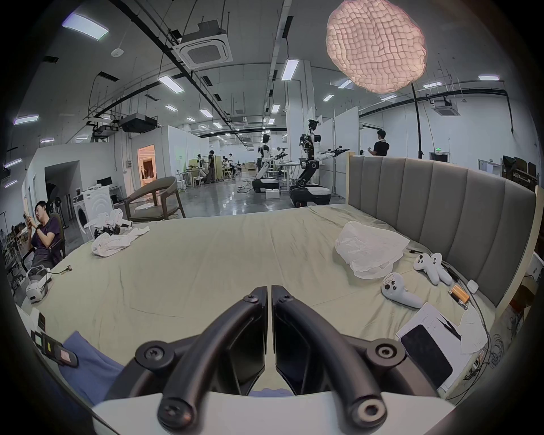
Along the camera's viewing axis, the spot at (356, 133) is 7.3 ft out.
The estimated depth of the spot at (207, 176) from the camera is 21.8 ft.
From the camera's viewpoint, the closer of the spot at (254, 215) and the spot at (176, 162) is the spot at (254, 215).
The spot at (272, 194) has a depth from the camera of 11.6 ft.
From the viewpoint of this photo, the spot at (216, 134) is 21.8 ft away.
